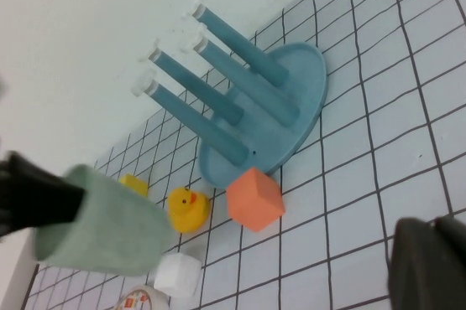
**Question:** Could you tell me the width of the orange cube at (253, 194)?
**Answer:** About 4.9 cm across.

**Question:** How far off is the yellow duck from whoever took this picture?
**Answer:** About 49.0 cm.

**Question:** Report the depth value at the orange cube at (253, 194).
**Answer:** Roughly 40.6 cm from the viewpoint.

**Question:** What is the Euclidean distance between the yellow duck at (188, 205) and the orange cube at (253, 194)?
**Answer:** The distance is about 10.5 cm.

